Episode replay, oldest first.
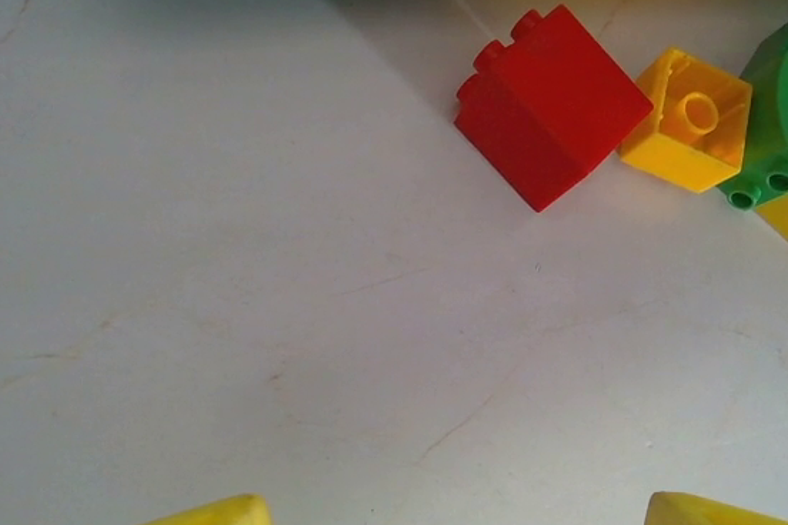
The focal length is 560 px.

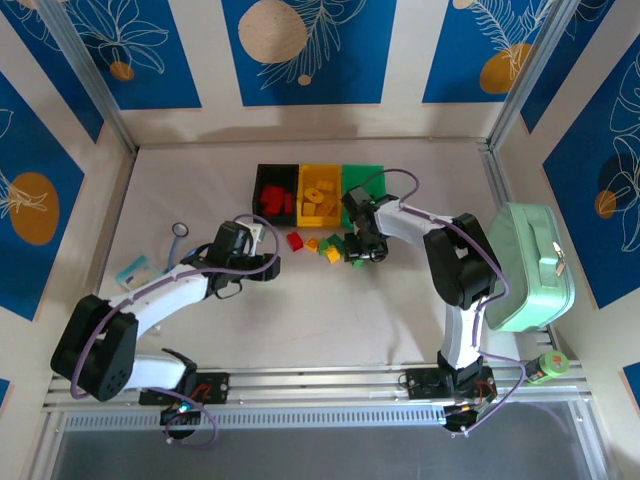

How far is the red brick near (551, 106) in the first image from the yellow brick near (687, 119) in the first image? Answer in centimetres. 5.2 cm
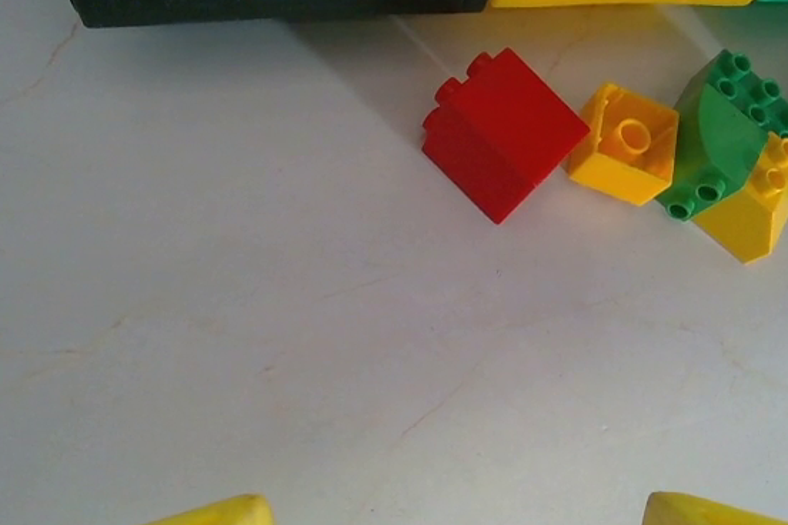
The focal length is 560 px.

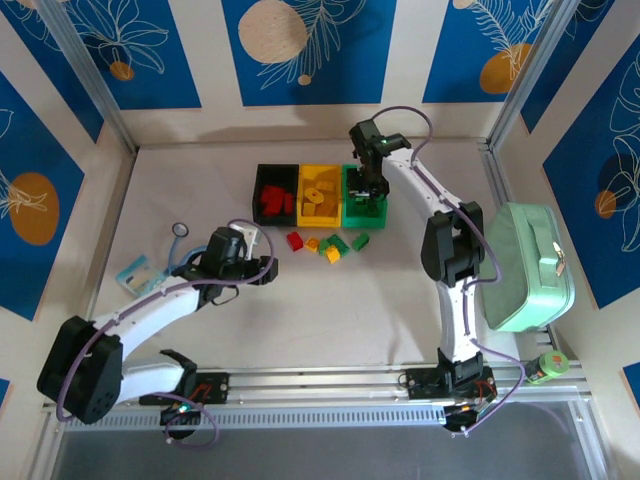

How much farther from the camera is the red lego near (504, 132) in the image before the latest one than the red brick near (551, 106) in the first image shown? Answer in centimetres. 2.6 cm
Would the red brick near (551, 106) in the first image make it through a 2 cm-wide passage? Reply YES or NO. NO
